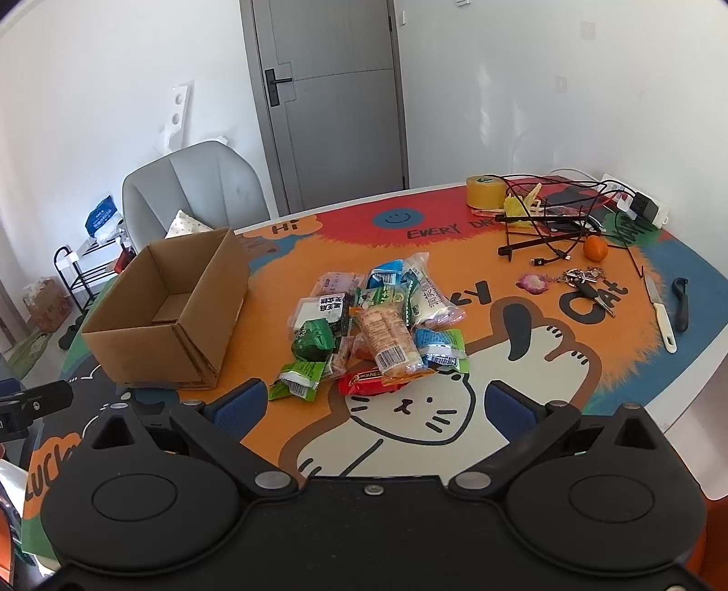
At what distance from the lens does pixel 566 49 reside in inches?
23.70

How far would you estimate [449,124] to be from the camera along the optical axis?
1.39 meters

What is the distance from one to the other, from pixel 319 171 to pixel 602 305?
6.188 ft

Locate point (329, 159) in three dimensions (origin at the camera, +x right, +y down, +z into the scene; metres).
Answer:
(-0.216, -0.823, 1.954)

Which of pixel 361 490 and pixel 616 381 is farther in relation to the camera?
pixel 616 381

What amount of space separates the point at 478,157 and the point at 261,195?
0.85m

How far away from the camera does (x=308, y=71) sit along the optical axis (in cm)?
160.9

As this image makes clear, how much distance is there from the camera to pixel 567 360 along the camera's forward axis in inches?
12.21

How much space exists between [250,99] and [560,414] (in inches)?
80.30

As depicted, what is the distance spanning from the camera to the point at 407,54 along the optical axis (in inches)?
60.55

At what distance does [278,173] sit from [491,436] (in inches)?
77.32

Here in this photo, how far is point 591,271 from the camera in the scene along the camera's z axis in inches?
16.56

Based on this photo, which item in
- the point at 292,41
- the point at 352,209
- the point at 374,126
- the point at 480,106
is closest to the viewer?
the point at 352,209

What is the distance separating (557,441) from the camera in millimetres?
66

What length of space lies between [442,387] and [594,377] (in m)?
0.16

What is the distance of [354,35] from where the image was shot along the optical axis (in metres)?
1.53

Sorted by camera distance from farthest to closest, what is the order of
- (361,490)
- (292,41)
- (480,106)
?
(292,41) > (480,106) > (361,490)

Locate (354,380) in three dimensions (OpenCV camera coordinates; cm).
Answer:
(-0.9, 7.9, 31.3)

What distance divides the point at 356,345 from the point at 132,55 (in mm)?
2129

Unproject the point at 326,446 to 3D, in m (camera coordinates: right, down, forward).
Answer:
(-0.033, 0.131, 0.276)

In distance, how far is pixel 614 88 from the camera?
522 mm

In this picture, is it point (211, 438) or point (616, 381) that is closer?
point (211, 438)

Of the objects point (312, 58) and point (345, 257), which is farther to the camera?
point (312, 58)
